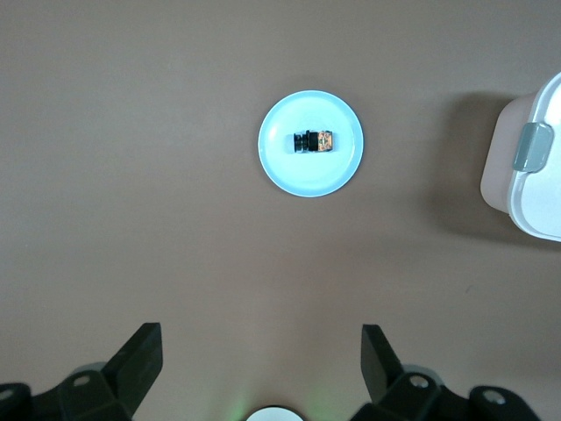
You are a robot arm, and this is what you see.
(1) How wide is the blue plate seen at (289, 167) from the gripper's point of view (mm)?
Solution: Around 187 mm.
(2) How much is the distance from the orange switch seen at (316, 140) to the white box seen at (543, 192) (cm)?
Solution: Around 34.1 cm.
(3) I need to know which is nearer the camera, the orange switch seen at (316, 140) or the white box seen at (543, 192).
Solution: The white box.
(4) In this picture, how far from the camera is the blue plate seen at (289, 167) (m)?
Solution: Around 0.622 m.
